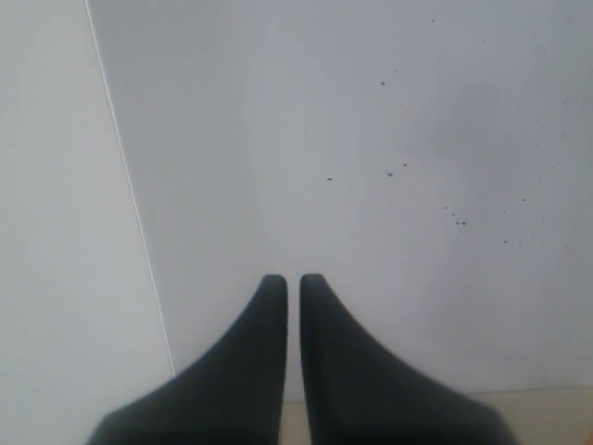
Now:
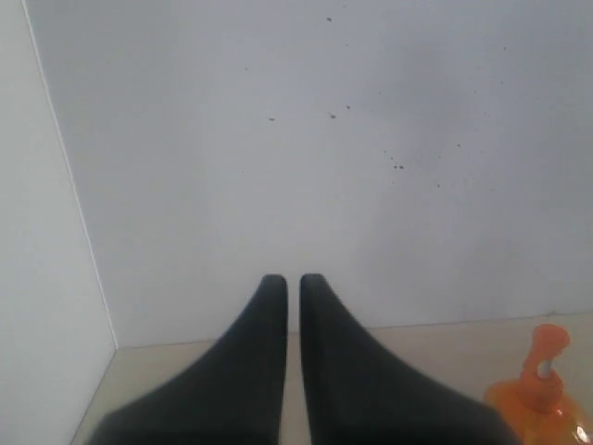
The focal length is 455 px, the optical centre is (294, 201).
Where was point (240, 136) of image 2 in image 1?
[299, 197]
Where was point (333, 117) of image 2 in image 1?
[389, 175]
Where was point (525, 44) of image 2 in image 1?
[587, 97]
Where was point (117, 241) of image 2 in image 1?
[182, 300]
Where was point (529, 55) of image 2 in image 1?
out of view
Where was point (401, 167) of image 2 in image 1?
[463, 223]
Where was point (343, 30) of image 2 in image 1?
[397, 93]
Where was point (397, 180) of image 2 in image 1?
[460, 236]
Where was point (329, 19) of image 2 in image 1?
[383, 84]
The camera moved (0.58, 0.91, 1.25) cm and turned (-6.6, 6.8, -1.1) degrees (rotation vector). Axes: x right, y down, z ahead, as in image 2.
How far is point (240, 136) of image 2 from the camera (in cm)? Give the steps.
Same point in image 1: (299, 197)
Lens distortion: small
With the camera's turn undone = (299, 197) rotated by (6.6, -6.8, 1.1) degrees = (245, 144)
Shift in y = 144 - 136 = 8 px, too small to triangulate
Depth: about 68.2 cm
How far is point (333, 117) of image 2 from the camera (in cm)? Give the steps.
Same point in image 1: (389, 175)
Lens distortion: small
With the camera's turn undone = (389, 175) rotated by (6.6, -6.8, 1.1) degrees = (336, 124)
Shift in y = 124 - 117 = 7 px, too small to triangulate
Depth: about 67.3 cm
